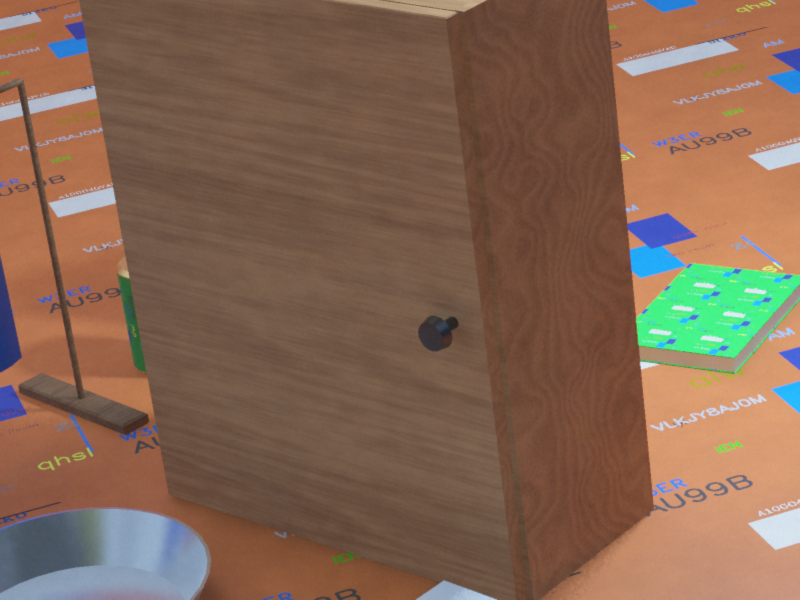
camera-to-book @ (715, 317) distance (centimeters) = 249
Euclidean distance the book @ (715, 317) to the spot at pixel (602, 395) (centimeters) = 40
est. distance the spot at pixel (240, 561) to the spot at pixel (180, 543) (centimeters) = 6
